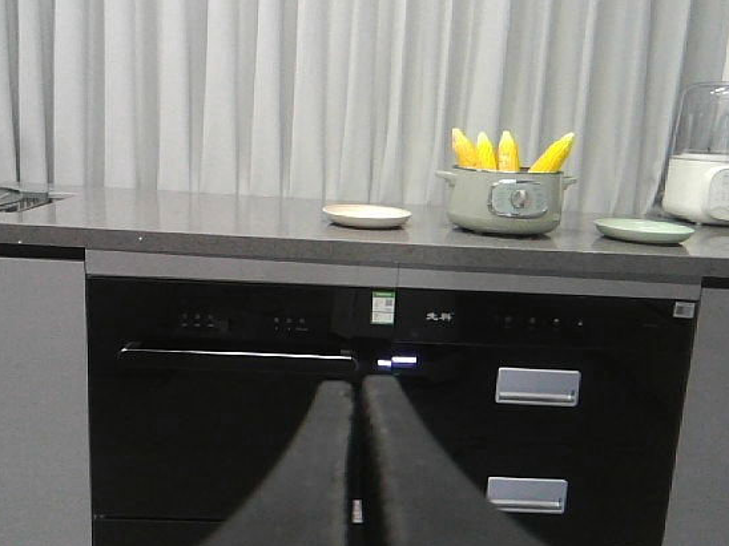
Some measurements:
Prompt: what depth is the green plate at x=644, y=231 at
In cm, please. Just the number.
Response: 135

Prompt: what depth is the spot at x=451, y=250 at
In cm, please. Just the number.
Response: 124

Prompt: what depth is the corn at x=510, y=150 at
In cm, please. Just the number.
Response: 148

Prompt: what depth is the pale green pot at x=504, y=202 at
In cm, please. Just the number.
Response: 131

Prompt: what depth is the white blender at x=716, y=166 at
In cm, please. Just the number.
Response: 165

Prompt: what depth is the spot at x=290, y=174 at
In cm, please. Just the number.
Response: 182

